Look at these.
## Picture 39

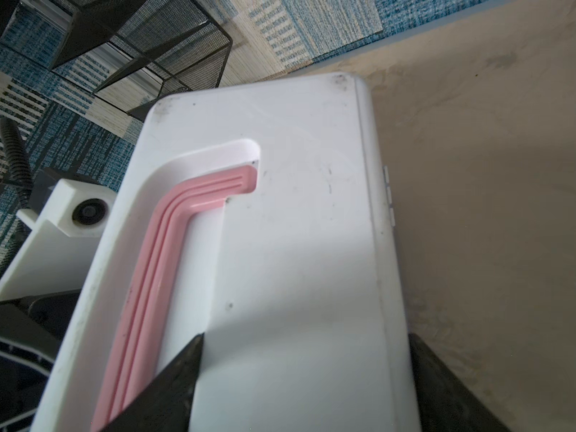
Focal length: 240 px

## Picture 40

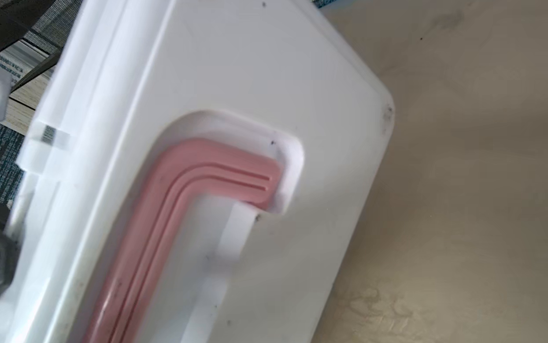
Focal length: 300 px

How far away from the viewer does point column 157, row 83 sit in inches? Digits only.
3.6
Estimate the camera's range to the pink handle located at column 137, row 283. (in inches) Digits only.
3.8
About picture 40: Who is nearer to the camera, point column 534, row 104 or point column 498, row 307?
point column 498, row 307
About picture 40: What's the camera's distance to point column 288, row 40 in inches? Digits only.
4.7
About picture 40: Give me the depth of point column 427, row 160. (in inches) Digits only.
9.4
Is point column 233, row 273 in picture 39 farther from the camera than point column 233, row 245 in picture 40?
no
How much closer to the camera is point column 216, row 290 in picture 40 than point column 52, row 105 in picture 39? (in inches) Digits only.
19.0
